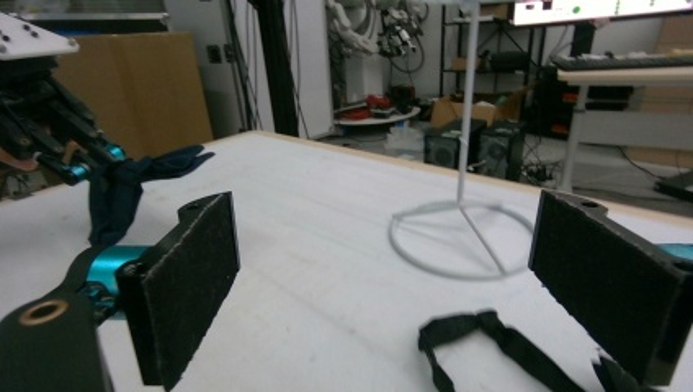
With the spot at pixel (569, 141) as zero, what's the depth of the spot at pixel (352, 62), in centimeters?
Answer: 146.4 cm.
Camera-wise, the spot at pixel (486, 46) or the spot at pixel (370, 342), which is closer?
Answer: The spot at pixel (370, 342).
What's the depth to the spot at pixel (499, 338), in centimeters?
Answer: 22.0 cm.
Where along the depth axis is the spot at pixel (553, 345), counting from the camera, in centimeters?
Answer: 21.9 cm.
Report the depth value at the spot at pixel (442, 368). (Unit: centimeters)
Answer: 21.1 cm.
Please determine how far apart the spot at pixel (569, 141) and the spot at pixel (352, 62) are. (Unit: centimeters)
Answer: 197.6 cm.
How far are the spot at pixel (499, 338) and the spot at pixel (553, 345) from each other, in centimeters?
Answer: 3.4 cm.
